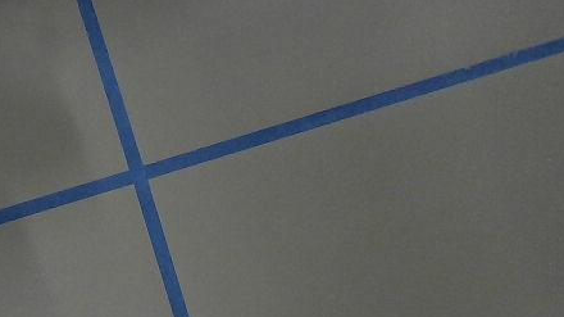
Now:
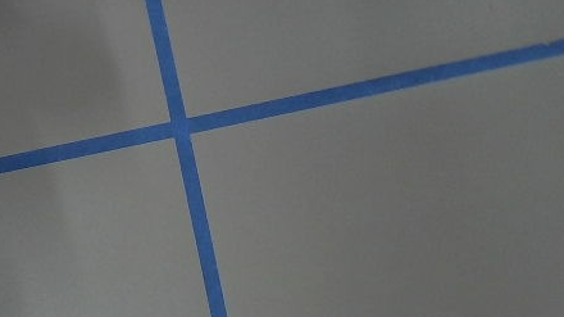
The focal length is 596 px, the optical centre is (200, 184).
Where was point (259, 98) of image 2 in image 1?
[208, 141]
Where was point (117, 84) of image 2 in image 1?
[77, 140]
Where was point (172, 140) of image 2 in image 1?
[132, 186]
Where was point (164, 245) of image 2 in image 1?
[133, 284]
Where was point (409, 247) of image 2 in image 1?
[358, 265]
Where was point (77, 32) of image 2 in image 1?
[37, 97]
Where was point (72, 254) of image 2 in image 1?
[49, 300]
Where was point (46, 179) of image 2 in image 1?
[20, 232]
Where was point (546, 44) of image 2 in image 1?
[466, 68]
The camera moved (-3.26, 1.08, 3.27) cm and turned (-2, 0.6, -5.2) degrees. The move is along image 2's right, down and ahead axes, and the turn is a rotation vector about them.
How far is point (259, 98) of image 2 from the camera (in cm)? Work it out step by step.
Same point in image 1: (208, 141)
Lens distortion: small
Corrected for the turn = (208, 141) rotated by (2, -0.6, 5.2) degrees = (207, 121)
Parallax in x = 207 − 259 = -52 px
Pixels from centre = 207 − 200 = 7 px
Depth = (focal length × move right − pixels from centre × move ahead) / parallax = (596 × (-3.26) − 7 × 3.27) / (-52) = (-1942.96 − 22.89) / (-52) = -1965.85 / (-52) = 37.8 cm
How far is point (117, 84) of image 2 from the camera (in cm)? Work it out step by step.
Same point in image 1: (77, 140)
Lens distortion: small
Corrected for the turn = (77, 140) rotated by (2, -0.6, 5.2) degrees = (76, 108)
Parallax in x = 76 − 117 = -41 px
Pixels from centre = 76 − 200 = -124 px
Depth = (focal length × move right − pixels from centre × move ahead) / parallax = (596 × (-3.26) − (-124) × 3.27) / (-41) = (-1942.96 − (-405.48)) / (-41) = -1537.48 / (-41) = 37.5 cm
